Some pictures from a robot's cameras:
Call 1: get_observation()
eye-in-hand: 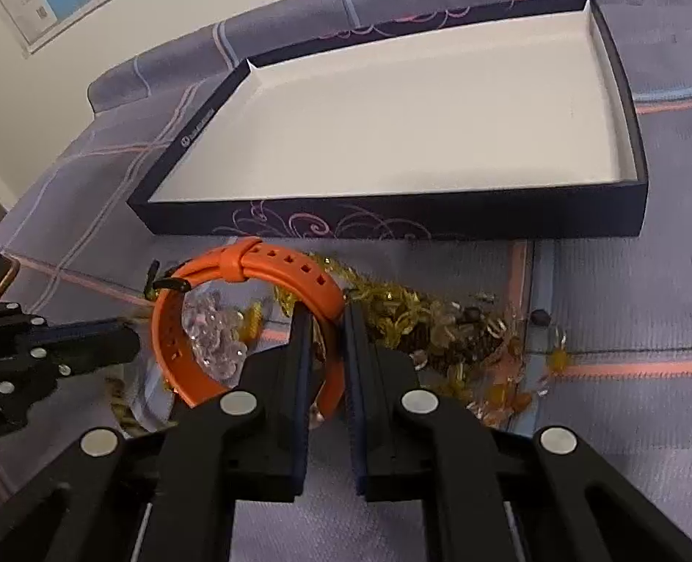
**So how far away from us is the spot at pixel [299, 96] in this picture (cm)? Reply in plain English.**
The estimated depth of the spot at pixel [299, 96] from the camera is 33.7 centimetres.

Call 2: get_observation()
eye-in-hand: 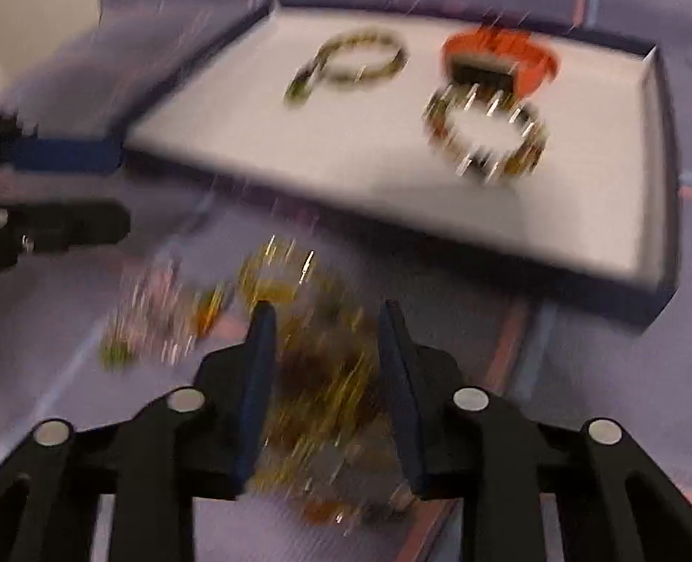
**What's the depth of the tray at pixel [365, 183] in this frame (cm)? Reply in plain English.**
The z-distance from the camera to the tray at pixel [365, 183] is 21.7 centimetres.

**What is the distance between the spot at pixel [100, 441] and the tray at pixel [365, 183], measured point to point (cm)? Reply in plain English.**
As the crow flies, the spot at pixel [100, 441] to the tray at pixel [365, 183] is 17.4 centimetres.

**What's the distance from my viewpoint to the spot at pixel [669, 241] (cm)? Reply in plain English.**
The distance between the lens and the spot at pixel [669, 241] is 14.1 centimetres.

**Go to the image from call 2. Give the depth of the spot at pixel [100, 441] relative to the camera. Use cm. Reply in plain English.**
The spot at pixel [100, 441] has a depth from the camera of 7.2 centimetres.

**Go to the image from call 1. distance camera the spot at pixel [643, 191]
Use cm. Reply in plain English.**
Measured from the camera, the spot at pixel [643, 191] is 13.9 centimetres away.

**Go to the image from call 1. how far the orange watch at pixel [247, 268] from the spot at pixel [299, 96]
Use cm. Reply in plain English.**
From the orange watch at pixel [247, 268] to the spot at pixel [299, 96] it is 25.4 centimetres.

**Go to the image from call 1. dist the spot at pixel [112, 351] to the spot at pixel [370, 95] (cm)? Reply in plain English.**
Taking depth into account, the spot at pixel [112, 351] and the spot at pixel [370, 95] are 23.5 centimetres apart.

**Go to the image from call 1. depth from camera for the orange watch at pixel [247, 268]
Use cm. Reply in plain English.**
Relative to the camera, the orange watch at pixel [247, 268] sits at a depth of 12.7 centimetres.

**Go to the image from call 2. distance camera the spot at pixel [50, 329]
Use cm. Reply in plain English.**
The spot at pixel [50, 329] appears at a camera distance of 19.7 centimetres.

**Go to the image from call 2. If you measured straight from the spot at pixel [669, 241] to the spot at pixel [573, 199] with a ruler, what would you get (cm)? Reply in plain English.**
The spot at pixel [669, 241] and the spot at pixel [573, 199] are 5.8 centimetres apart.

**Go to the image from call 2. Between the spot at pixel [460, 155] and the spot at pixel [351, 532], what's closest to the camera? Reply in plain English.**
Checking the spot at pixel [460, 155] against the spot at pixel [351, 532], the one with less depth is the spot at pixel [351, 532].

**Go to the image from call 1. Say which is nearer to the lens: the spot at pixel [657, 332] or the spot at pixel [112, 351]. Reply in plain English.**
Between the spot at pixel [112, 351] and the spot at pixel [657, 332], the nearer to the camera turns out to be the spot at pixel [657, 332].

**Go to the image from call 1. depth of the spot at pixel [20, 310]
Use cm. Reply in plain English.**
The camera sees the spot at pixel [20, 310] at a depth of 19.5 centimetres.

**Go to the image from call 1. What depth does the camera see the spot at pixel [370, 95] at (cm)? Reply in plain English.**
Judging by eye, the spot at pixel [370, 95] is 29.7 centimetres from the camera.

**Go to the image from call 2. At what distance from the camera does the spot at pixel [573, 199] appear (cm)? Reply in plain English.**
The spot at pixel [573, 199] has a depth from the camera of 19.0 centimetres.

